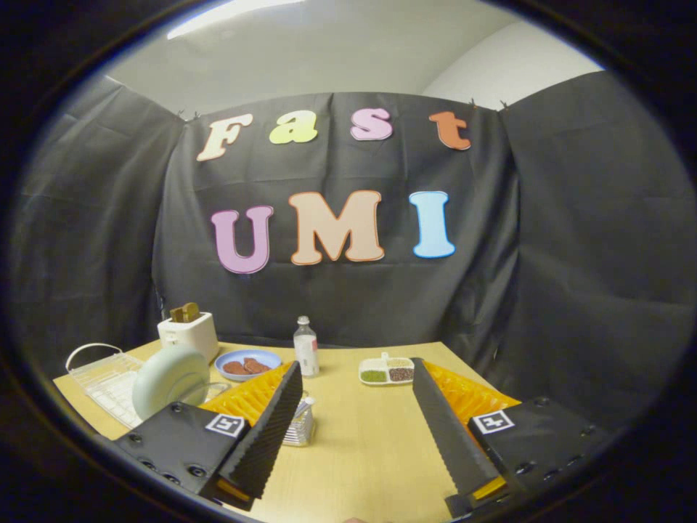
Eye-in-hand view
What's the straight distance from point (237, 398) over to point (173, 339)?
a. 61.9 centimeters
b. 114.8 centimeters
a. 61.9 centimeters
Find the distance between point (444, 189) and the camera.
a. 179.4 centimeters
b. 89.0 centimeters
b. 89.0 centimeters
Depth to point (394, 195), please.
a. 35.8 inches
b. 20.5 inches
a. 35.8 inches
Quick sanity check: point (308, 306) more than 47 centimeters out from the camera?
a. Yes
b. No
a. Yes
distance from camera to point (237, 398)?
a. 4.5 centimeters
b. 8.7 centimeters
b. 8.7 centimeters
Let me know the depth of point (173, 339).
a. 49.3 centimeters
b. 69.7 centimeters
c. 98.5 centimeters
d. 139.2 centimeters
a. 49.3 centimeters
